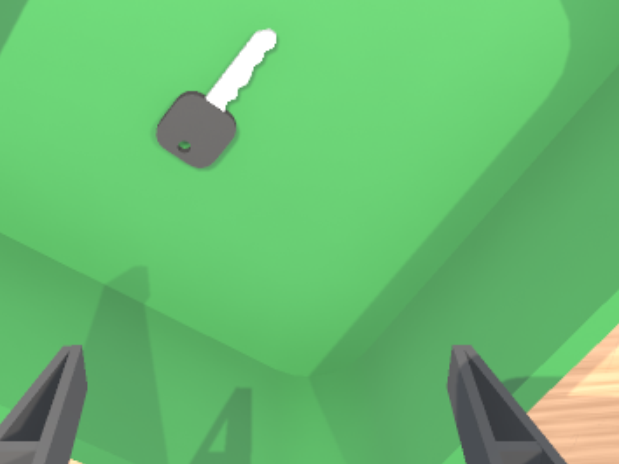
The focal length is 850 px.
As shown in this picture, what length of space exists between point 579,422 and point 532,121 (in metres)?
0.131

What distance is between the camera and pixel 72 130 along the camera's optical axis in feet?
0.827

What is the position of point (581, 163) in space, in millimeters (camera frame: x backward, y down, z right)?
(-246, -20, 77)

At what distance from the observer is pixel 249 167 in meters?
0.263

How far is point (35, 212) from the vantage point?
0.872ft

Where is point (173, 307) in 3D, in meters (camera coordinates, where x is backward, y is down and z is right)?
(-0.288, 0.025, -0.046)

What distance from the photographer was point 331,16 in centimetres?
24.0

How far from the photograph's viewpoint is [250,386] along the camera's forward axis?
0.288m

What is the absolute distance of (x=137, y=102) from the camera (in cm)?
24.9

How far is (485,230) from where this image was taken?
0.273 metres

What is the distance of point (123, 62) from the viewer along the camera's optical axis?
242mm
